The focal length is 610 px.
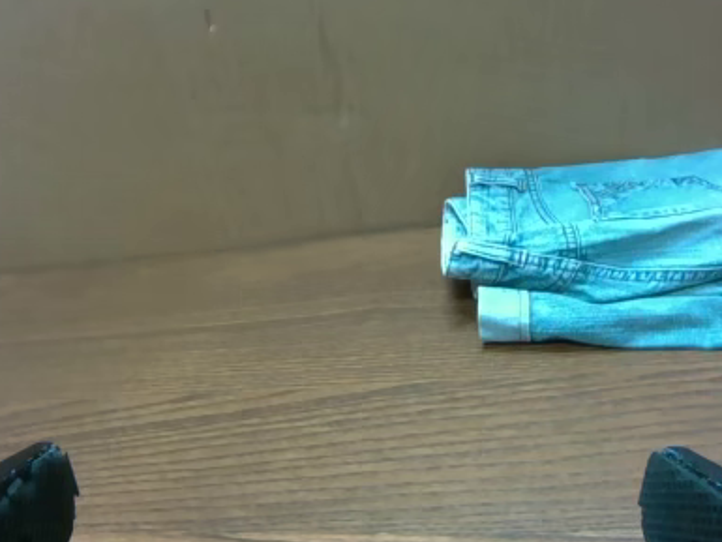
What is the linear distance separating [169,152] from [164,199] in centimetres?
5.7

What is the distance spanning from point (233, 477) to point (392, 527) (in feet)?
0.348

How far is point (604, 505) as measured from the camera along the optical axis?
0.301 metres

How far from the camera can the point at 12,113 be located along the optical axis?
625 mm

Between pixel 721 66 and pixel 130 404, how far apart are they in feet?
1.866

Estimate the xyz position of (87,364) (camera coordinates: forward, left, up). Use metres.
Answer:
(0.513, 0.232, -0.079)

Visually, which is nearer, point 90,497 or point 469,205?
point 90,497

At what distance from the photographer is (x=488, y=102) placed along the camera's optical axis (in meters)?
0.566

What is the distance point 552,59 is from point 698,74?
0.130 meters

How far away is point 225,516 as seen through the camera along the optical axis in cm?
33.7

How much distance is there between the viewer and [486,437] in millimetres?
356

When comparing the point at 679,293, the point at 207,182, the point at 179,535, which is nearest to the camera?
the point at 179,535

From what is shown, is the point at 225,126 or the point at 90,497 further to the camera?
the point at 225,126

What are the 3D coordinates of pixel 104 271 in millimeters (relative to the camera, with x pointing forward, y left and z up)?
(694, 295, 0)

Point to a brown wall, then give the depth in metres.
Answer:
(327, 70), 0.564 metres

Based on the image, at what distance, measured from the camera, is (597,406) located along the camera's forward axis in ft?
1.194

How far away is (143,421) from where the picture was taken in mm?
429

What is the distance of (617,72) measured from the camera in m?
0.541
